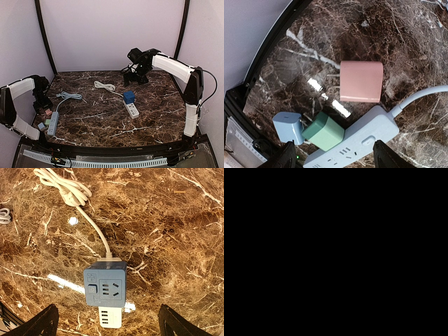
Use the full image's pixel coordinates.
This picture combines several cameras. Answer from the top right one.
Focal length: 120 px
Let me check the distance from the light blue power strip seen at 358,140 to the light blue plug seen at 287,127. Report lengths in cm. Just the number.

9.5

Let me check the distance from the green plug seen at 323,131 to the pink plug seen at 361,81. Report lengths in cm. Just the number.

7.7

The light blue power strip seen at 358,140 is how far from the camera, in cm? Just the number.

13.6

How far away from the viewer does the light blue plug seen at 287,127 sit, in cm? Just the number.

14.9

